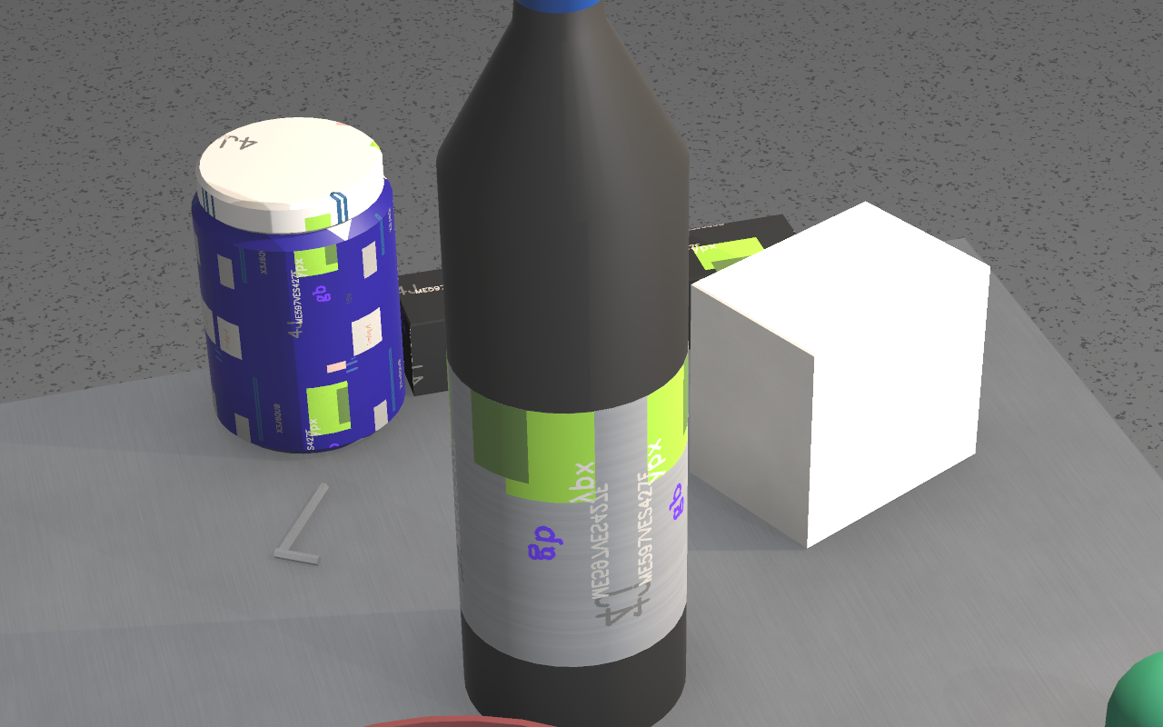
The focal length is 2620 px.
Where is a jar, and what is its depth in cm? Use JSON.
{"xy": [299, 283], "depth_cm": 110.9}
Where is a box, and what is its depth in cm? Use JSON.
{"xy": [836, 371], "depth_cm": 106.0}
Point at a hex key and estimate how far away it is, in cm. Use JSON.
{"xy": [295, 531], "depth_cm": 111.1}
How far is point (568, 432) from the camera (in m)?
0.919
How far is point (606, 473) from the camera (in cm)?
93.2
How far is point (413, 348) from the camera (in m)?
1.186
